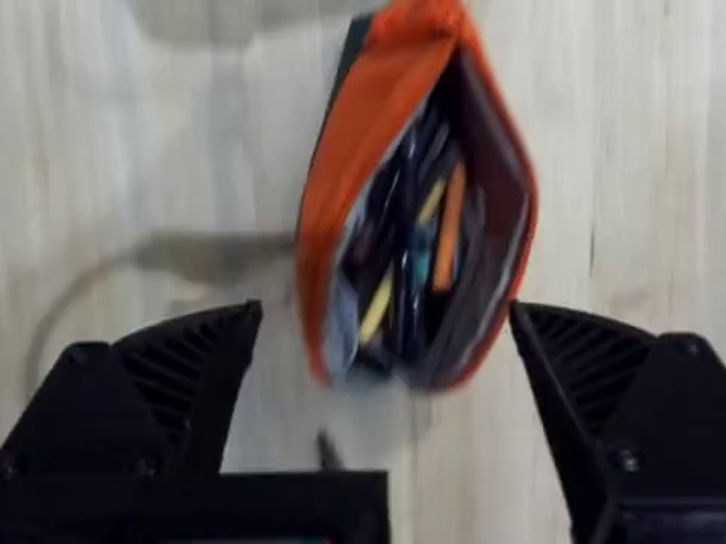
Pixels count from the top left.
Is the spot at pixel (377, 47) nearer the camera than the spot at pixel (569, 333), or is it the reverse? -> the spot at pixel (569, 333)
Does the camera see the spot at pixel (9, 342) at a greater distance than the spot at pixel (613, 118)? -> no
